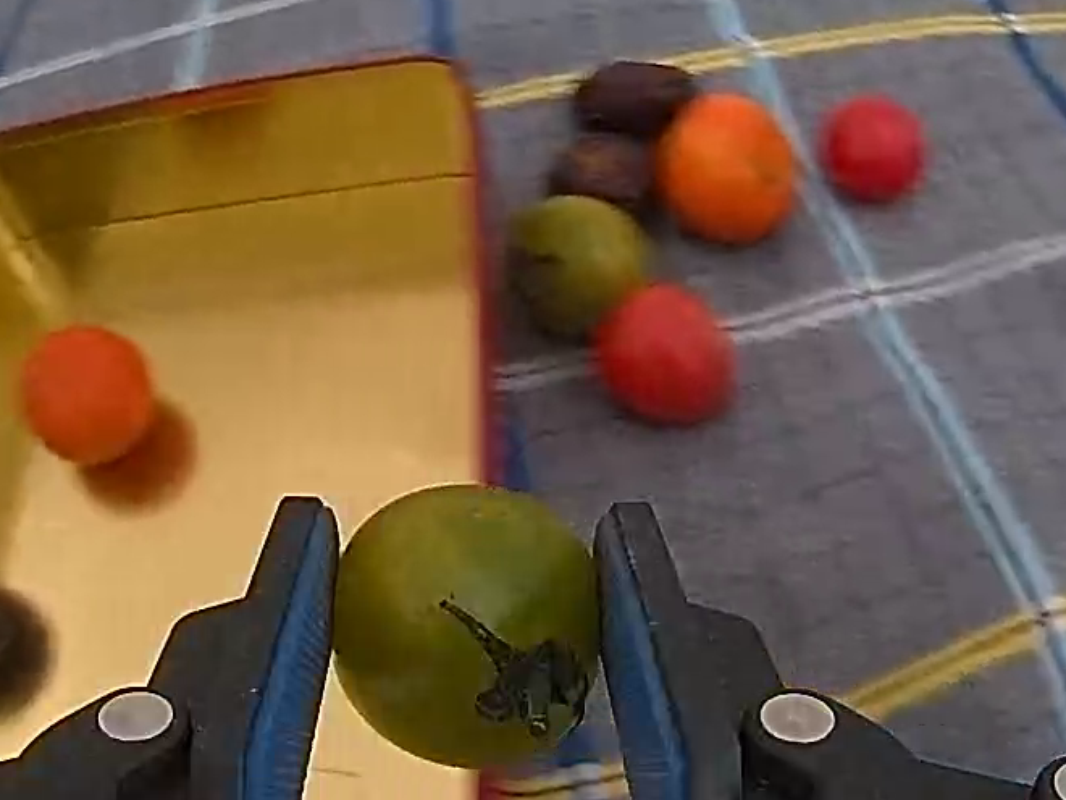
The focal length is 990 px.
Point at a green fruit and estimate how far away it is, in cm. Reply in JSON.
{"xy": [574, 267], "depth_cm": 24.8}
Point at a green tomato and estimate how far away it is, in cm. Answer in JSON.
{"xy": [457, 623], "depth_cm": 10.2}
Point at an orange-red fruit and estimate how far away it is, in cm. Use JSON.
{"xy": [86, 391], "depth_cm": 24.7}
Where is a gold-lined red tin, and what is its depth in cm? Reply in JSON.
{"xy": [280, 227], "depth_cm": 31.2}
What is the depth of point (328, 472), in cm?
25.0
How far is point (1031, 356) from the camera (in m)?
0.232
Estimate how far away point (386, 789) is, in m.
0.194
